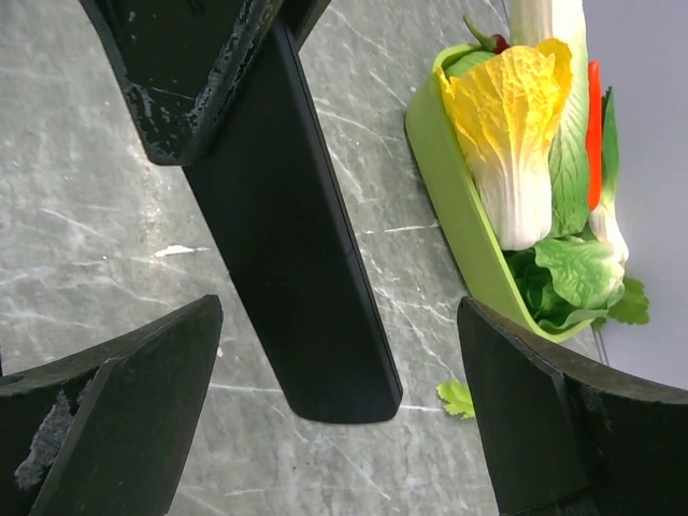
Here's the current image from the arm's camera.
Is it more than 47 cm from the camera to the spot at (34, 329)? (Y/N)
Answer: N
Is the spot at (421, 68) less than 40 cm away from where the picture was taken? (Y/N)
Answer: N
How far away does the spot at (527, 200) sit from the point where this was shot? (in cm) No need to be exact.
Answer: 41 cm
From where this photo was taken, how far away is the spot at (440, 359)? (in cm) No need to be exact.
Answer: 47 cm
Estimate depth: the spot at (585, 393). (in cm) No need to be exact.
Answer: 7 cm
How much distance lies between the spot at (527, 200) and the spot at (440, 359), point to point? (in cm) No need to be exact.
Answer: 19 cm
